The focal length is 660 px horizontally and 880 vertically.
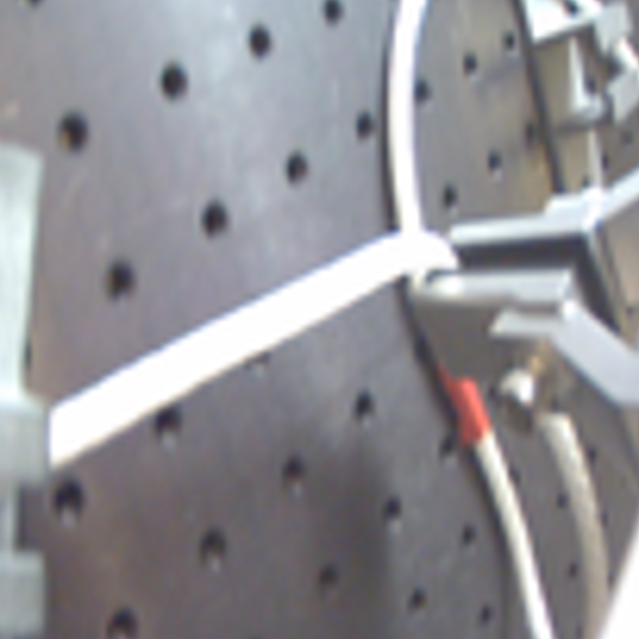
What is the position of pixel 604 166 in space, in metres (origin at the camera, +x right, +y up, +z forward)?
(0.119, 0.048, 0.255)

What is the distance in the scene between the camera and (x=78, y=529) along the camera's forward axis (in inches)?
4.95

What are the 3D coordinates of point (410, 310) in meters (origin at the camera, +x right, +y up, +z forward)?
(0.025, 0.002, 0.183)

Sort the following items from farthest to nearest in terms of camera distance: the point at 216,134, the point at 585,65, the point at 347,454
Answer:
1. the point at 585,65
2. the point at 347,454
3. the point at 216,134

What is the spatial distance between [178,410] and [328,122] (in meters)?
0.07

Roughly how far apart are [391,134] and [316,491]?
0.07 m

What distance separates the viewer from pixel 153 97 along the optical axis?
135 mm

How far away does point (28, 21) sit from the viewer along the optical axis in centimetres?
11.8

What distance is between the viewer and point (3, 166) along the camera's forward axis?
11.3 cm

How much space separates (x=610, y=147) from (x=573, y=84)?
0.132 feet

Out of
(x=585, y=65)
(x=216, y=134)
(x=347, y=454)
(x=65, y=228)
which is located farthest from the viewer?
(x=585, y=65)

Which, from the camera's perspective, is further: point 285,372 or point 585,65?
point 585,65

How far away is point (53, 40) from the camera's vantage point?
121 mm

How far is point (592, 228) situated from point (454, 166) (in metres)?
0.09

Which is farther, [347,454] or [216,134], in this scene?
[347,454]

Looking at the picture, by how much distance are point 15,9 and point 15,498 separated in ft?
0.24

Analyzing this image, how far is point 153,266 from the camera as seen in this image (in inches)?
5.36

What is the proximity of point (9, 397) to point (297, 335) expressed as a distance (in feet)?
0.25

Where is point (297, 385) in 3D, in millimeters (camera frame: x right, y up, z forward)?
(-5, -12, 159)

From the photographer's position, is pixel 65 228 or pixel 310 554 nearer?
pixel 65 228

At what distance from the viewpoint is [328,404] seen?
16.5 cm

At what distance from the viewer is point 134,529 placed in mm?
133

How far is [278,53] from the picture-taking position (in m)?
0.15
